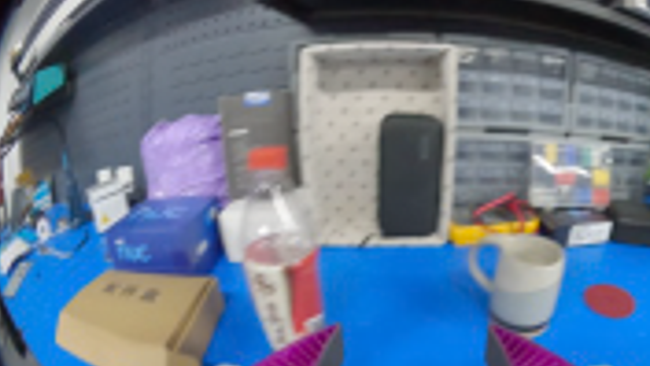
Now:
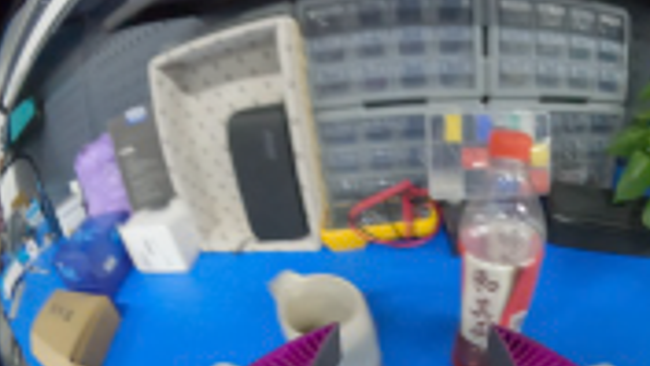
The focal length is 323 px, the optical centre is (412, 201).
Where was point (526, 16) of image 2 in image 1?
[596, 76]
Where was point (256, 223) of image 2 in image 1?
[386, 220]
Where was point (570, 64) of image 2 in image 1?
[620, 113]
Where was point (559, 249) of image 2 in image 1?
[618, 244]
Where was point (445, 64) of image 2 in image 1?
[543, 106]
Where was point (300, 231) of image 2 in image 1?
[429, 228]
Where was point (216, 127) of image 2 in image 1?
[348, 128]
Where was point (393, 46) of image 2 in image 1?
[509, 87]
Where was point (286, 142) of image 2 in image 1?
[439, 147]
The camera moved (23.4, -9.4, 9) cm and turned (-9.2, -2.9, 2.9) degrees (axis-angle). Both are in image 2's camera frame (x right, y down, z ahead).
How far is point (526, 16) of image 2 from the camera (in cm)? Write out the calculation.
In image 1: (596, 76)
Lens distortion: too large to triangulate
Estimated depth ≈ 41.4 cm
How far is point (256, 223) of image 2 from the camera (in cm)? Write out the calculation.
In image 1: (386, 220)
Lens distortion: too large to triangulate
Estimated depth ≈ 47.1 cm
